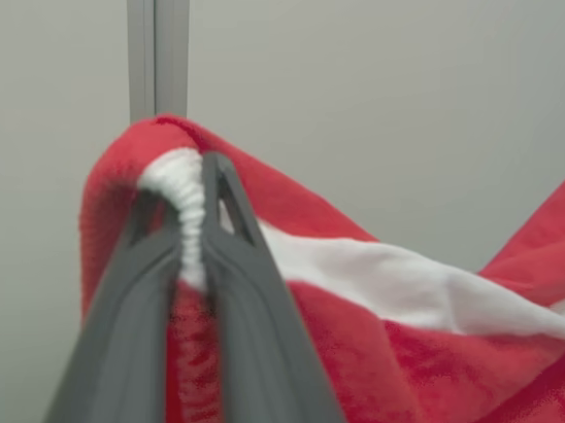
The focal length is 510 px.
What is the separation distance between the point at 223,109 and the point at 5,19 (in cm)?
25.3

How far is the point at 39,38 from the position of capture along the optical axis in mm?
433

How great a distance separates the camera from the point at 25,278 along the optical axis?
531 millimetres

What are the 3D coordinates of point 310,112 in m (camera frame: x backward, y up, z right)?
(-0.647, 0.127, 0.037)

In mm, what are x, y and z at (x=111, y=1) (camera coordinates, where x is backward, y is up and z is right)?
(-455, 205, -164)

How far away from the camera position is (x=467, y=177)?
0.88 metres

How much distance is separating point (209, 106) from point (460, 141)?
0.44 m

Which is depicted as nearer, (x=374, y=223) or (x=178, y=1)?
(x=178, y=1)

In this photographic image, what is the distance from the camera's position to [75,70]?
464 millimetres

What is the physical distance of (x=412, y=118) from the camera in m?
0.75

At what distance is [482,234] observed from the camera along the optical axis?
96.6 cm

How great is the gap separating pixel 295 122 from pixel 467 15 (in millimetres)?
308

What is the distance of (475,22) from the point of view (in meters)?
0.74

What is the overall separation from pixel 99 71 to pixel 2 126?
0.356ft

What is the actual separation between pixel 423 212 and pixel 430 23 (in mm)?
301

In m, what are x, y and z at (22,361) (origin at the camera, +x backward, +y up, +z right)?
(-0.573, -0.175, -0.297)

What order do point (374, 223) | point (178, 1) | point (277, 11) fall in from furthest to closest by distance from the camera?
1. point (374, 223)
2. point (277, 11)
3. point (178, 1)

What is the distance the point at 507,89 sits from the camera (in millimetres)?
839

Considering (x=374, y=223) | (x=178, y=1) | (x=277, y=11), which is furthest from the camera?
(x=374, y=223)

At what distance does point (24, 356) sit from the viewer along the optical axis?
571 millimetres

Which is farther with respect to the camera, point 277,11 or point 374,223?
point 374,223

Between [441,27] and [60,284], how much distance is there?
598mm
